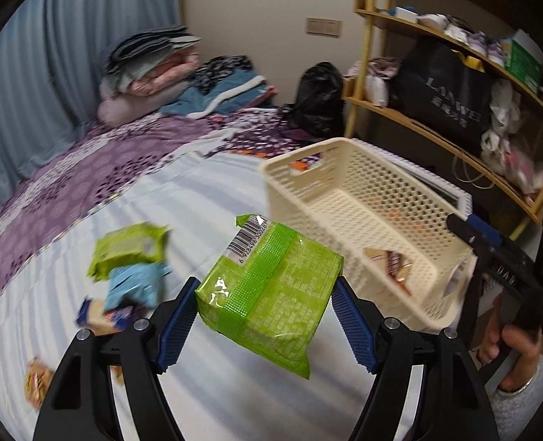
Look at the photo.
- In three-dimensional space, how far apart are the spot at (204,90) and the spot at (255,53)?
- Around 37.1 cm
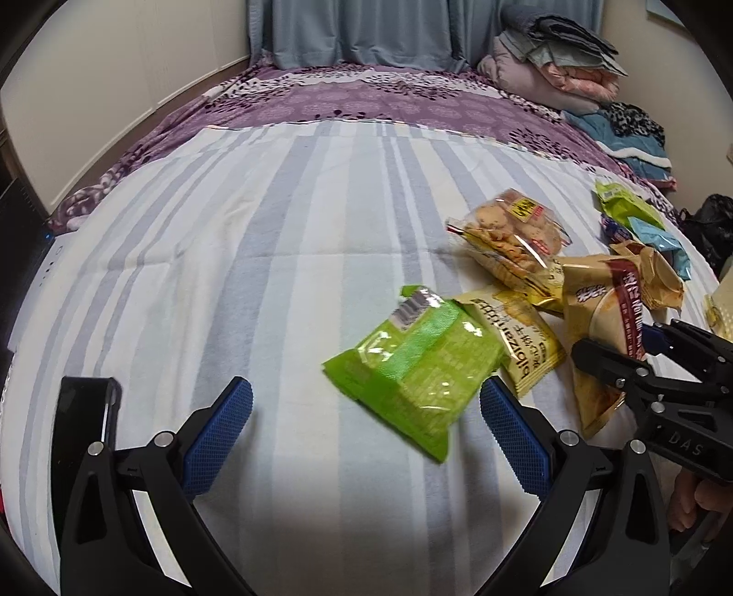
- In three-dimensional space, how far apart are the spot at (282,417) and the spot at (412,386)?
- Around 6.7 cm
